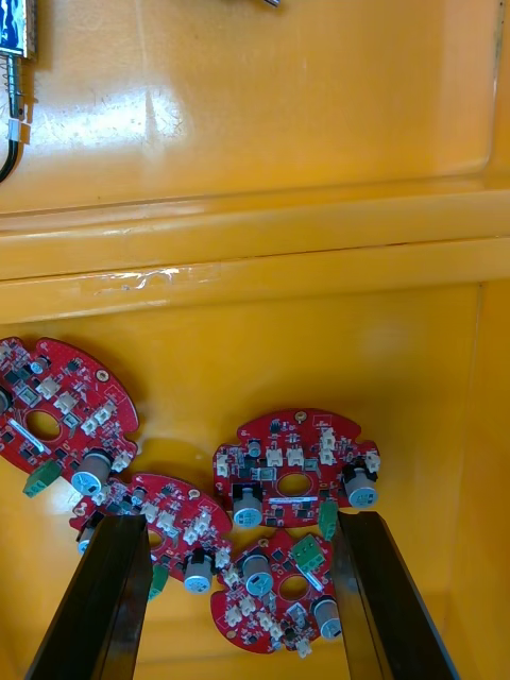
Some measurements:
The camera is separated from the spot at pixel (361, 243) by 14 cm.
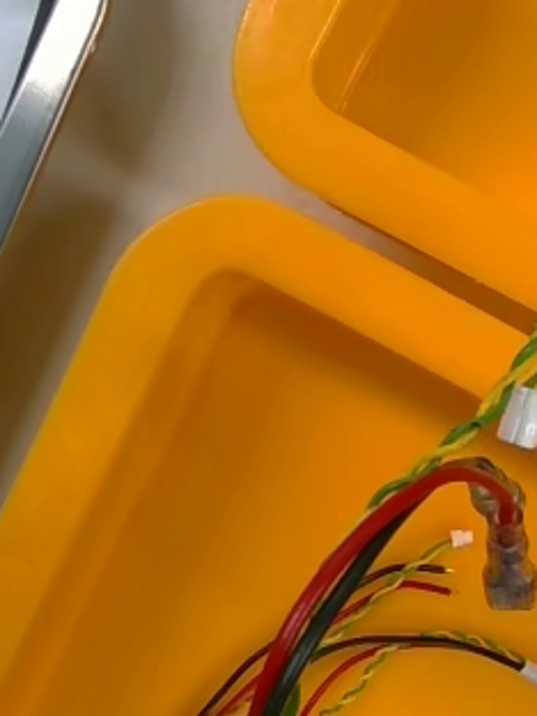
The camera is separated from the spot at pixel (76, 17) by 21 cm.
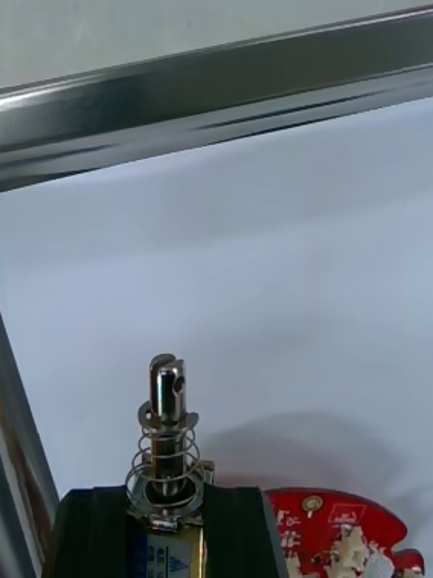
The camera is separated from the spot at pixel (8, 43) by 13 cm.
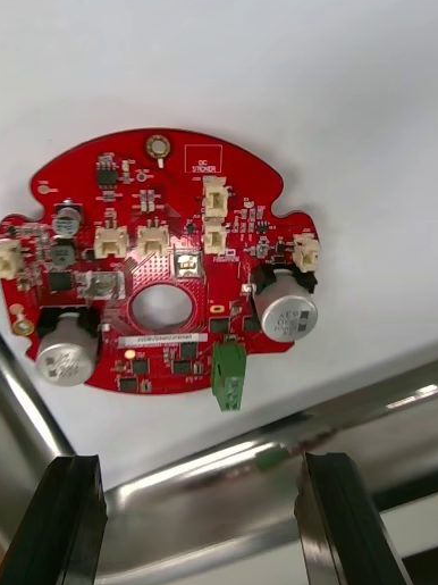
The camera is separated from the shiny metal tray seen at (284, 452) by 17 cm.
